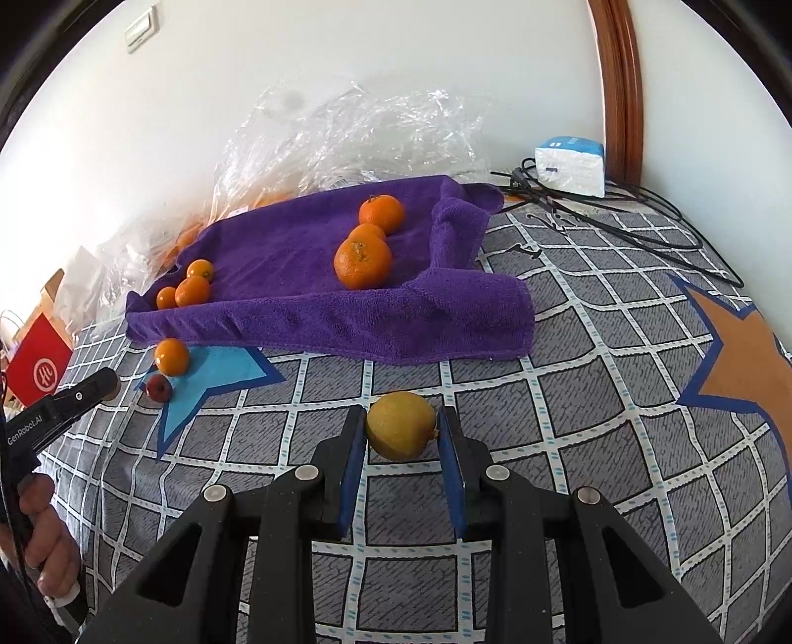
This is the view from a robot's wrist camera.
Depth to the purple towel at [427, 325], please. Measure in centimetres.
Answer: 15.6 cm
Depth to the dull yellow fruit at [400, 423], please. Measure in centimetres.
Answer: 10.6 cm
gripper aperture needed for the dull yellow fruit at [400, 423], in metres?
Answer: 0.025 m
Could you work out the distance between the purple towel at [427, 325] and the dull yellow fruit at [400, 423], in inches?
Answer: 2.5 in
